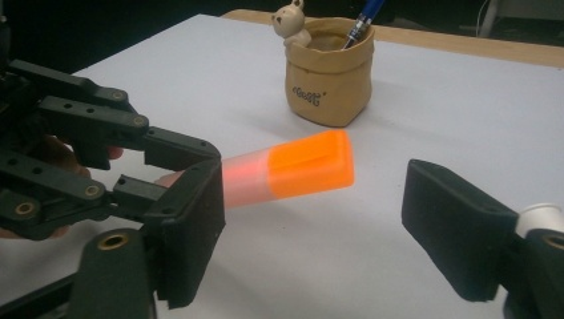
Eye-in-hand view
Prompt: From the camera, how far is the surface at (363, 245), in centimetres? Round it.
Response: Approximately 19 centimetres.

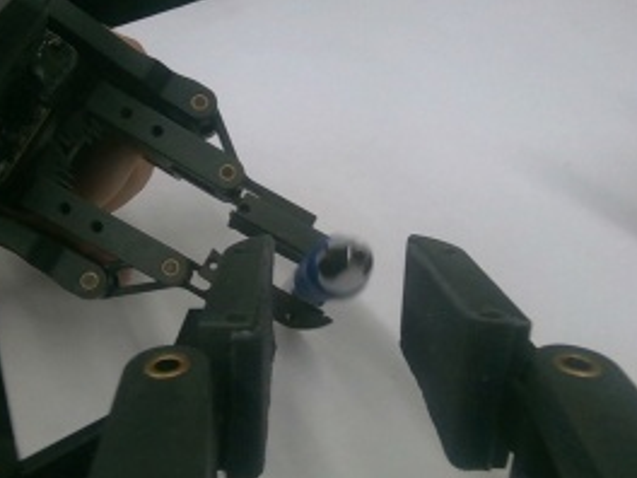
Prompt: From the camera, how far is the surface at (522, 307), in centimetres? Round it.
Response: Approximately 22 centimetres.

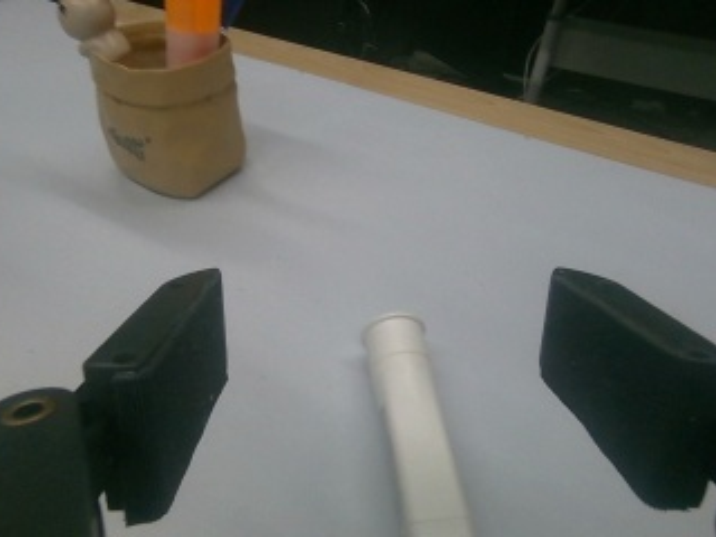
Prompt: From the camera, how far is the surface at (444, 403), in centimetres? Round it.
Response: Approximately 19 centimetres.

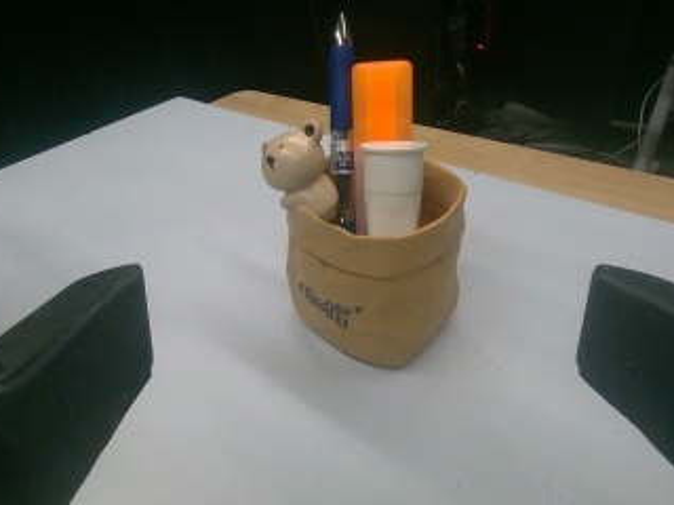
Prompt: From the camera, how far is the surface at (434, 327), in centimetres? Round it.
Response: Approximately 21 centimetres.

